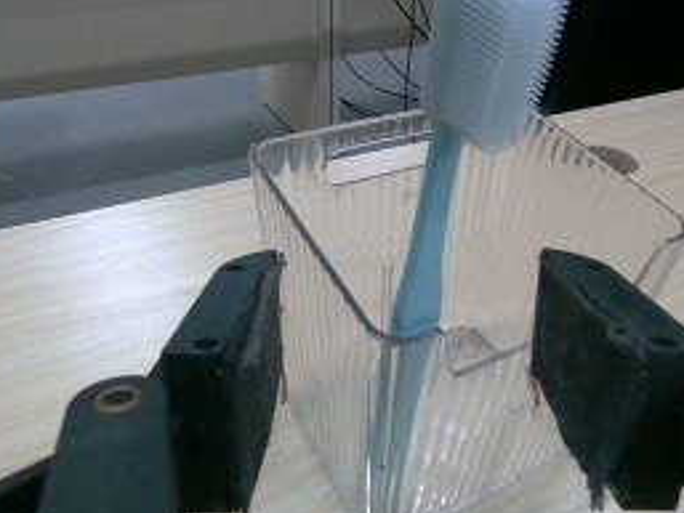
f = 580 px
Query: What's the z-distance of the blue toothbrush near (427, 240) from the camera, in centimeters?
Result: about 11.9 cm
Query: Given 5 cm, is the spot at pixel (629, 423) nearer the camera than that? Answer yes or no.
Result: no
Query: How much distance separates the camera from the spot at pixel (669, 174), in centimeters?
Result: about 41.7 cm
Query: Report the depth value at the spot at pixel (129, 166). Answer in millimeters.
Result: about 1763 mm
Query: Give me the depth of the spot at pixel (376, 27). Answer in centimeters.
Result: about 156.8 cm
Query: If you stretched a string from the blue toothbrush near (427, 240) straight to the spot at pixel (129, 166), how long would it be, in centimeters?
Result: about 179.1 cm
